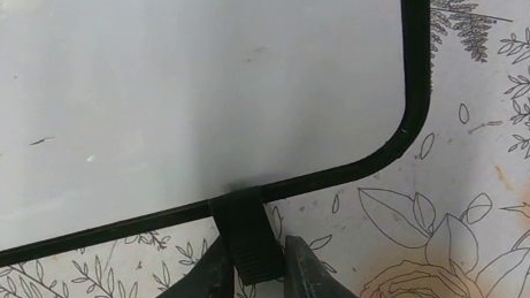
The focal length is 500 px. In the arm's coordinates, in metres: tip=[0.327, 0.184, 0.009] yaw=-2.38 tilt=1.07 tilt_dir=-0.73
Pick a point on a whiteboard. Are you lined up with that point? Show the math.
Whiteboard: pixel (56, 69)
Spot straight below the gripper: (261, 249)
Gap right in the picture ≈ -0.071 m
Gap up in the picture ≈ 0.062 m
Picture right, in the arm's axes = (cos(yaw), sin(yaw)) = (cos(-2.38), sin(-2.38)) = (-0.724, -0.690)
Picture up, in the arm's axes = (-sin(yaw), cos(yaw)) = (0.690, -0.724)
Move = gap right · picture right + gap up · picture up = -0.071 · (-0.724, -0.690) + 0.062 · (0.690, -0.724) = (0.094, 0.004) m
Target = tip + move = (0.327, 0.184) + (0.094, 0.004) = (0.421, 0.188) m
Length of the move = √(0.094² + 0.004²) = 0.094 m
Lined up (within 0.02 m)? 0.094 ≥ 0.02, so no
